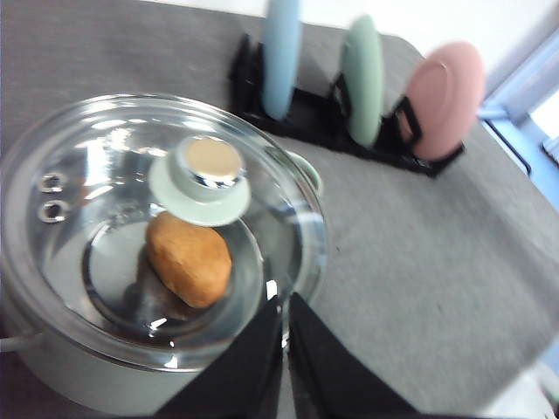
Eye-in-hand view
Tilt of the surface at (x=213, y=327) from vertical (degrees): 80 deg
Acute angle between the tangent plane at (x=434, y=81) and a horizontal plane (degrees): 79 deg
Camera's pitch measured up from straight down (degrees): 44 deg
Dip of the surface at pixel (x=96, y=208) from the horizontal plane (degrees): 59 deg
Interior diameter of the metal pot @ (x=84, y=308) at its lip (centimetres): 22.6 cm
